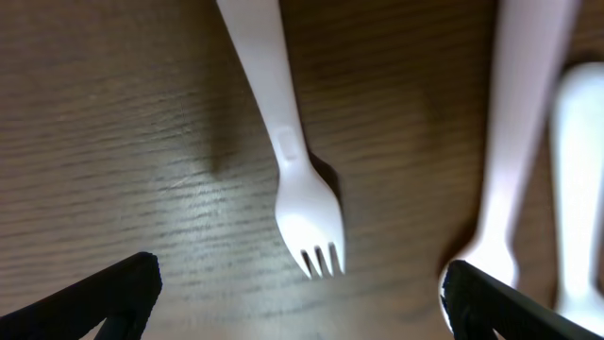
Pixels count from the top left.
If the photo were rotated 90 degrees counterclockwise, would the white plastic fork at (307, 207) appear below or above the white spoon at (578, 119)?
Below
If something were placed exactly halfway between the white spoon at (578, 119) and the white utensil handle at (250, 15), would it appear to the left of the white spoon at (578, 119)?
Yes
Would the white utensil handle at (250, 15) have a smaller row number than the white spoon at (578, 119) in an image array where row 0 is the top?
Yes
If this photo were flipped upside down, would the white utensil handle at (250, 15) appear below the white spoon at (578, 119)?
Yes
